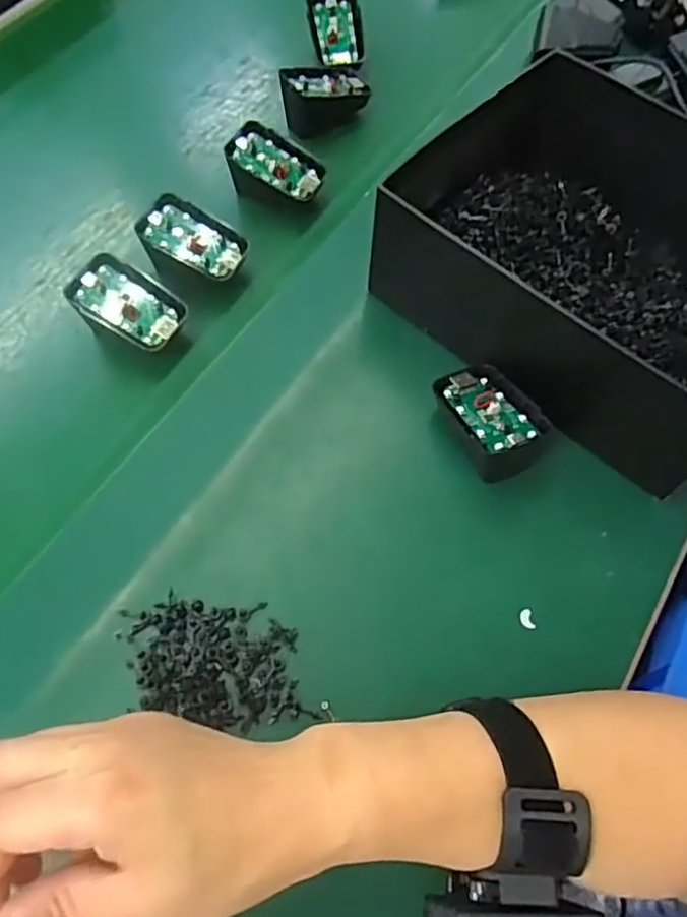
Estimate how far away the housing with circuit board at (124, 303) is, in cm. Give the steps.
Edge pixels: (75, 276), (179, 333)
True size ≈ 7.7 cm
Size in the image = √((179 − 75)² + (333 − 276)²) = 119 px
Focal length ≈ 670 px
Distance from the camera = focal length × true size ÷ size in the image = 670 × 7.7 ÷ 119 = 43.4 cm
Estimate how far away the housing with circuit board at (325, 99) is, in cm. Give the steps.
Edge pixels: (281, 94), (371, 94)
True size ≈ 7.2 cm
Size in the image = 371 − 281 = 90 px
Distance from the camera = focal length × true size ÷ size in the image = 670 × 7.2 ÷ 90 = 53.6 cm
